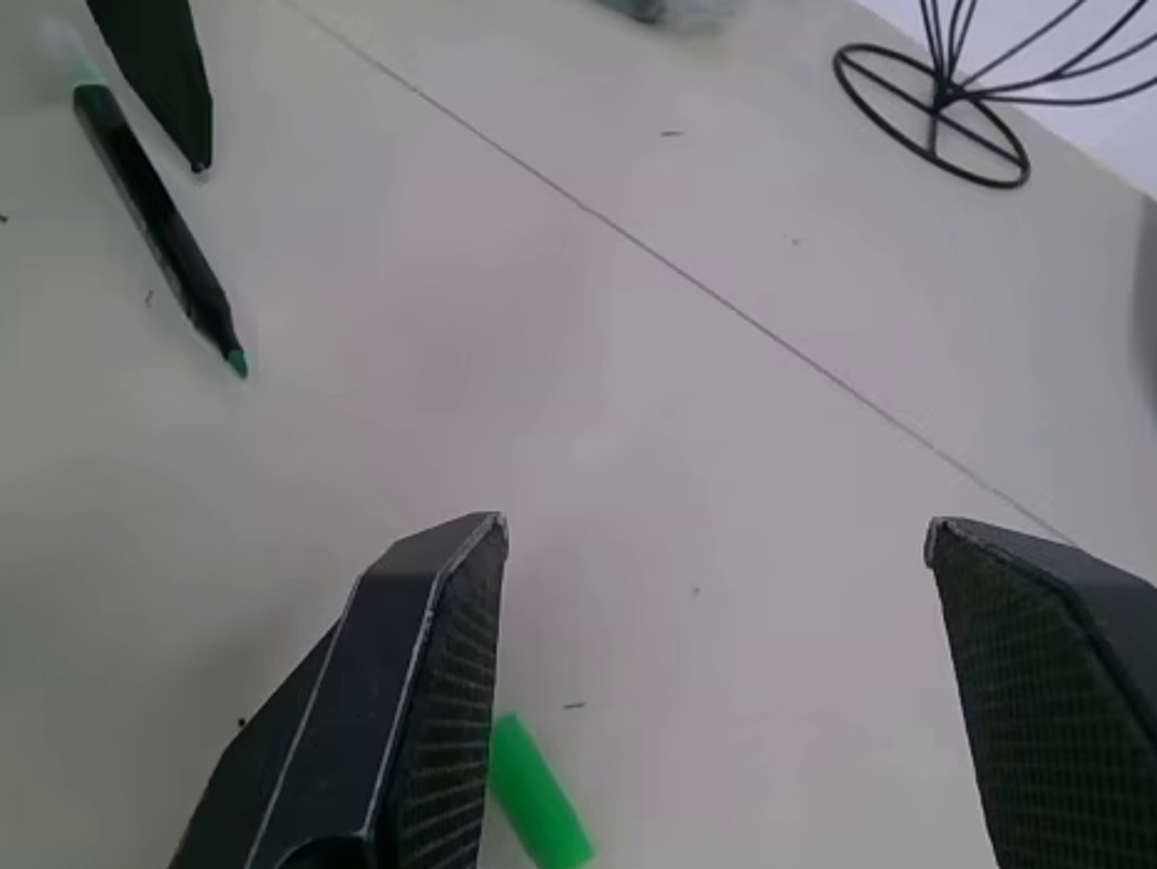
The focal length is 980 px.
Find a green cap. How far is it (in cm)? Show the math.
Pixel: (540, 800)
Endpoints: (502, 810), (558, 777)
Span in the image = sqrt((558 - 502)^2 + (810 - 777)^2) = 65 px
Real span: about 1.2 cm
Depth = focal length * real span / span in the image = 980 * 1.2 / 65 = 18.1 cm
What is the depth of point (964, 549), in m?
0.09
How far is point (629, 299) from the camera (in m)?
0.32
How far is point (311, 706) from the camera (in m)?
0.07
